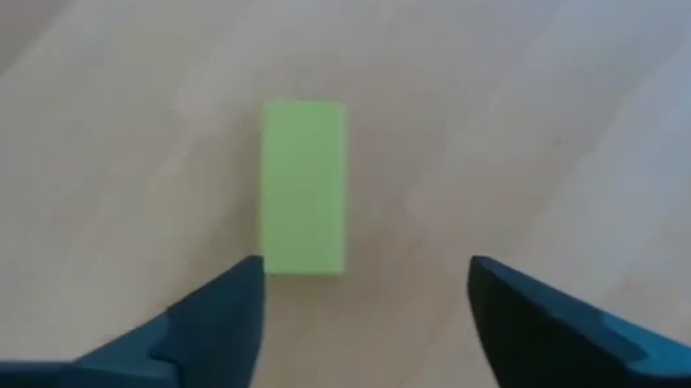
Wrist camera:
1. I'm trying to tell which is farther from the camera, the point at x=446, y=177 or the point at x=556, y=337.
The point at x=446, y=177 is further.
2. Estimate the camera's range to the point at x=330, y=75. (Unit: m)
Its depth is about 0.172 metres.
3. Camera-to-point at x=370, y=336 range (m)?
Somewhere near 0.171 metres.
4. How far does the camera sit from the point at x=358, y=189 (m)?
Close to 0.172 metres.
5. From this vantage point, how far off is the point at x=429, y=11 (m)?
I'd estimate 0.181 metres.
